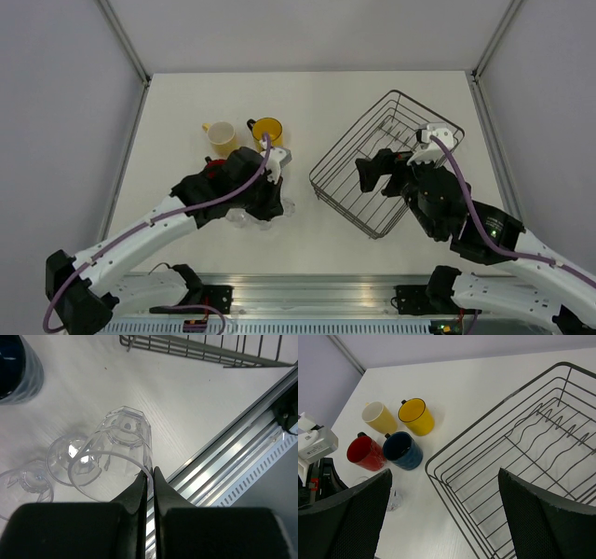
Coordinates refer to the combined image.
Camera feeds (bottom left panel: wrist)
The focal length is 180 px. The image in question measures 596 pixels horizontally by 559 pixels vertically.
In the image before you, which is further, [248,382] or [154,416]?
[248,382]

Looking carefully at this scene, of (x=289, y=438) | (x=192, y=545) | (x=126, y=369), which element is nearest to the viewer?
(x=192, y=545)

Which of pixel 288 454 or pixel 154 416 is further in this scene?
pixel 288 454

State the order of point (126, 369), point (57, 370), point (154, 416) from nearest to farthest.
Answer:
point (57, 370)
point (126, 369)
point (154, 416)

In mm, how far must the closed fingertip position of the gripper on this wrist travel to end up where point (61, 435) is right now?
178

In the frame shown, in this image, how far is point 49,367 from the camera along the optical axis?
0.246m

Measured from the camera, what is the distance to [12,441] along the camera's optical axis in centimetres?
24.8

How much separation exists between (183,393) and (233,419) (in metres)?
0.119

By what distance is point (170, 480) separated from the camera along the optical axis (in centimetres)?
33.5

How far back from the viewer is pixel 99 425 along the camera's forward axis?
27.7cm

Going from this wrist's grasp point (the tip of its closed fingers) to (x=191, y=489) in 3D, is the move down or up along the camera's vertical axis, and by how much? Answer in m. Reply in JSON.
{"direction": "down", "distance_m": 0.061}

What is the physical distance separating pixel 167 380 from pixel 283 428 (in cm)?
28.0

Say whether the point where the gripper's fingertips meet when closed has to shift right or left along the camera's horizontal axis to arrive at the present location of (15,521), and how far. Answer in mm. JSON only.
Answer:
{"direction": "left", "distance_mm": 23}

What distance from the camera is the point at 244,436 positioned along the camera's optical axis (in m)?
0.365

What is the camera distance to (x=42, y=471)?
26.6 centimetres

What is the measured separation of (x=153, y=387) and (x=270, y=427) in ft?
0.882

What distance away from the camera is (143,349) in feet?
0.910

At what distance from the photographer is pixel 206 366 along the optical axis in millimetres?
314

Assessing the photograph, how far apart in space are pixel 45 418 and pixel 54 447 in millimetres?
42

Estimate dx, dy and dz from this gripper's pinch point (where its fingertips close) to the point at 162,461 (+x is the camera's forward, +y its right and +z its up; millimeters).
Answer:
(173, 20, -5)

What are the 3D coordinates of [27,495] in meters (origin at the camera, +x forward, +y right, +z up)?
(0.266, -0.183, -0.070)

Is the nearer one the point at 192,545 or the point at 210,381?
the point at 192,545

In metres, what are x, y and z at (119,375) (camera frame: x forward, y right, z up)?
(0.274, -0.048, 0.110)

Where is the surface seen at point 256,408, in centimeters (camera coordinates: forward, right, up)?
(36.4, 21.1, 8.0)

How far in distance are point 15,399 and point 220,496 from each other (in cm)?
37.0

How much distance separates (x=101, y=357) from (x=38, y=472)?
0.191m

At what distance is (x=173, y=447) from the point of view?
324mm
